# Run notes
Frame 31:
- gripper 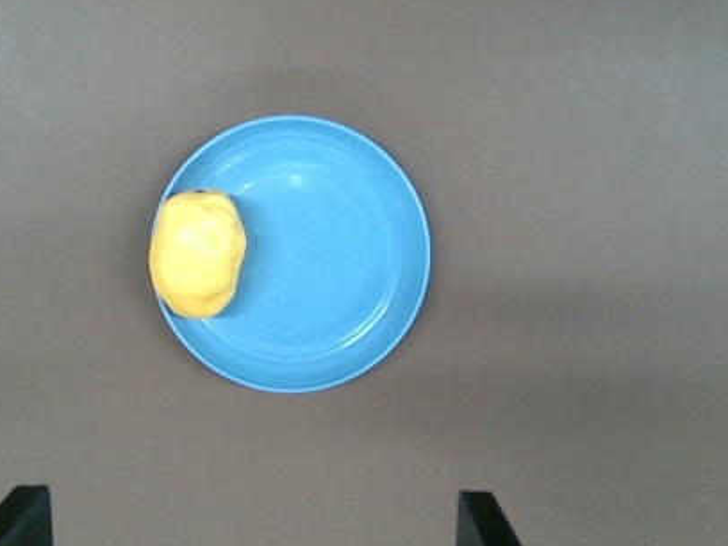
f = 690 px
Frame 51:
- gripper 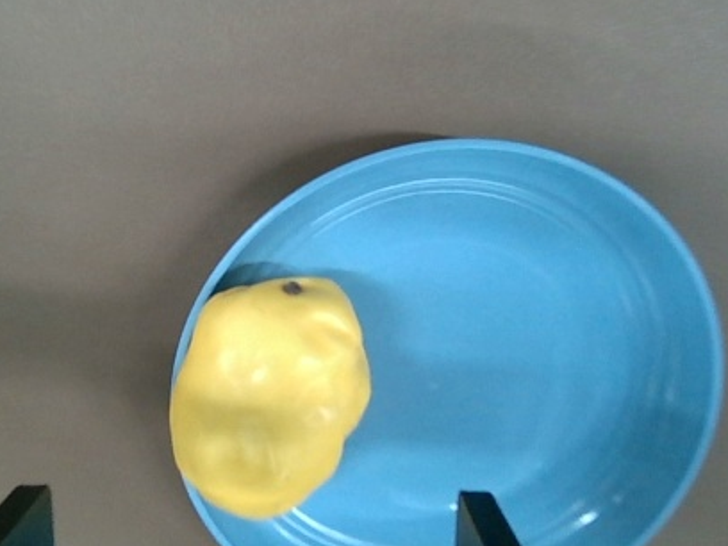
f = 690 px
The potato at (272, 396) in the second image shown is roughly 5.6cm across.
